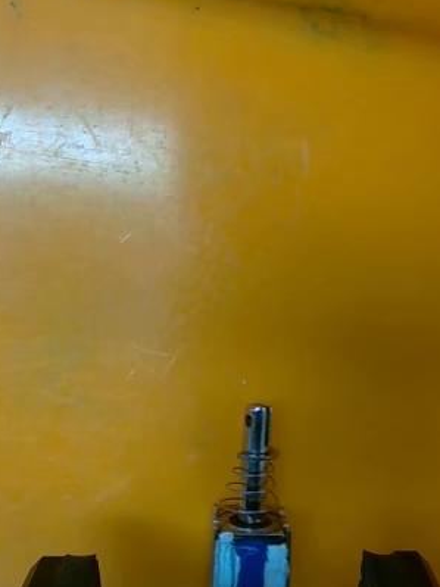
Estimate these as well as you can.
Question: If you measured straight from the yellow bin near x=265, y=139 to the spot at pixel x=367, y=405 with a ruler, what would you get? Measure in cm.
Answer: 6.2

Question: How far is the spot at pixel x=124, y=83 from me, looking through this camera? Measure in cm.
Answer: 12.1

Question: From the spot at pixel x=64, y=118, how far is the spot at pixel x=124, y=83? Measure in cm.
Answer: 1.5

